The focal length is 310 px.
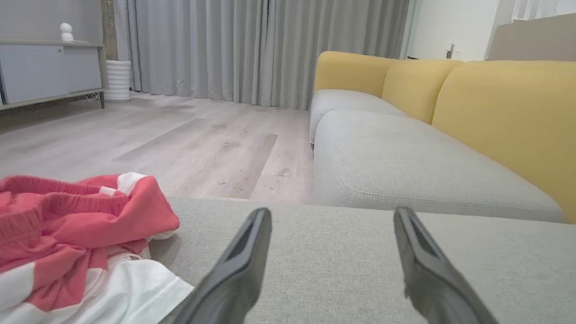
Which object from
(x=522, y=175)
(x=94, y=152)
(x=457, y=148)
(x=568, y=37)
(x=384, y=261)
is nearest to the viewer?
(x=384, y=261)

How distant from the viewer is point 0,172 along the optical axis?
1.422 m

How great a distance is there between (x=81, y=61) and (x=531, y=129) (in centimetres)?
278.1

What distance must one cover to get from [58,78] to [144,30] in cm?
162.0

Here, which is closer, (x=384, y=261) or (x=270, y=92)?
(x=384, y=261)

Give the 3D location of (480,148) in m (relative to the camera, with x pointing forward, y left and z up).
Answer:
(1.092, -0.718, 0.053)

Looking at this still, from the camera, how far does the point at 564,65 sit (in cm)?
82.4

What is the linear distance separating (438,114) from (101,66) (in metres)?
2.556

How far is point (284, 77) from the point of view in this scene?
12.126ft

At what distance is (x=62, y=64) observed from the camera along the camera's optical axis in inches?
89.83

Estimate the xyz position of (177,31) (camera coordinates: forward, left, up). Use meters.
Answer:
(3.628, 1.162, 1.379)

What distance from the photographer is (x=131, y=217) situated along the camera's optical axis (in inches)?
9.93

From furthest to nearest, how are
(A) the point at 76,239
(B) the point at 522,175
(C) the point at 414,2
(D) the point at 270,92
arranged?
(D) the point at 270,92
(C) the point at 414,2
(B) the point at 522,175
(A) the point at 76,239

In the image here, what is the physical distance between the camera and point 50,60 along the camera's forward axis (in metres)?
2.179

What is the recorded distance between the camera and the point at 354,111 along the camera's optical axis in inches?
60.85

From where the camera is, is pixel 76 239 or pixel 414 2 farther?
pixel 414 2

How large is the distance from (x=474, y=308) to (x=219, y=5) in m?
3.921

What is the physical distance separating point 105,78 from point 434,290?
3.155 m

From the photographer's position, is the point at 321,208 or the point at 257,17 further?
the point at 257,17

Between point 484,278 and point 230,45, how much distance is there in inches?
146.14

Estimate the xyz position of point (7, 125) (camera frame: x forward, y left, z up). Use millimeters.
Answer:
(2089, 1696, 218)

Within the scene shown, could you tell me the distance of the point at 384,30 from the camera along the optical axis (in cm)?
350.1

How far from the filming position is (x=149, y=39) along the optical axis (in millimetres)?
3658
